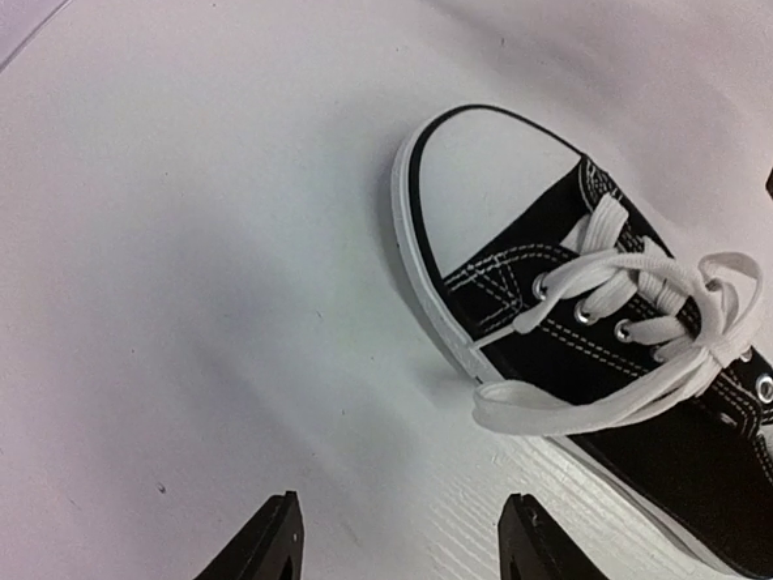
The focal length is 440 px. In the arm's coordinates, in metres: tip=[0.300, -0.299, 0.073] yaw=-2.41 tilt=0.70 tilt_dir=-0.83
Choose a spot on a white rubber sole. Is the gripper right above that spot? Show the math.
White rubber sole: at (474, 362)
Spot straight below the gripper: (410, 468)
Gap right in the picture ≈ 0.023 m
Gap up in the picture ≈ 0.040 m
Picture right, in the arm's axes = (cos(yaw), sin(yaw)) = (cos(-2.41), sin(-2.41)) = (-0.744, -0.668)
Picture up, in the arm's axes = (-sin(yaw), cos(yaw)) = (0.668, -0.744)
Move = gap right * picture right + gap up * picture up = 0.023 * (-0.744, -0.668) + 0.040 * (0.668, -0.744) = (0.010, -0.045) m
Goal = tip + move = (0.300, -0.299) + (0.010, -0.045) = (0.310, -0.344) m
Distance to move = sqrt(0.010^2 + (-0.045)^2) = 0.046 m
Lined up (within 0.02 m)? 0.046 >= 0.02, so no
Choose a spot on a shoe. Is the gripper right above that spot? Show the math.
Shoe: at (602, 348)
Spot straight below the gripper: (410, 468)
Gap right in the picture ≈ 0.066 m
Gap up in the picture ≈ 0.042 m
Picture right, in the arm's axes = (cos(yaw), sin(yaw)) = (cos(-2.41), sin(-2.41)) = (-0.744, -0.668)
Picture up, in the arm's axes = (-sin(yaw), cos(yaw)) = (0.668, -0.744)
Move = gap right * picture right + gap up * picture up = 0.066 * (-0.744, -0.668) + 0.042 * (0.668, -0.744) = (-0.021, -0.075) m
Goal = tip + move = (0.300, -0.299) + (-0.021, -0.075) = (0.279, -0.374) m
Distance to move = sqrt((-0.021)^2 + (-0.075)^2) = 0.078 m
Lined up (within 0.02 m)? 0.078 >= 0.02, so no
